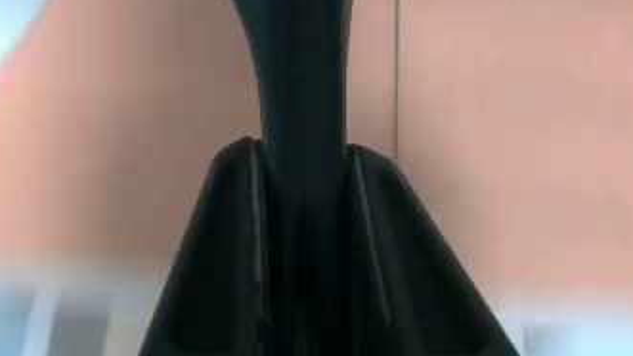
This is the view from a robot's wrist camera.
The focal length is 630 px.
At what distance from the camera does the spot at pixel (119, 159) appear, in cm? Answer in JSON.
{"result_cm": 20.9}
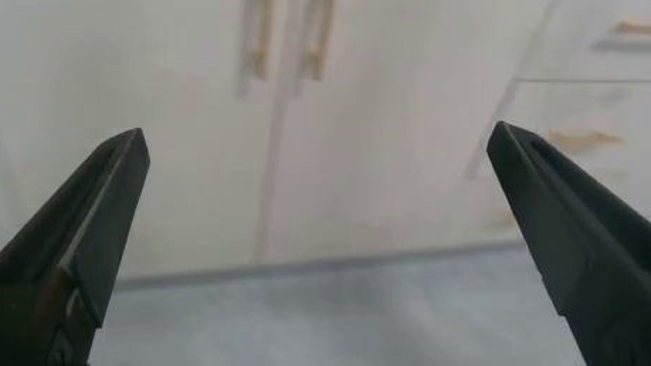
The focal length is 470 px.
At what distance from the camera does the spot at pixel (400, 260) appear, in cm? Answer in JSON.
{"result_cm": 117.5}
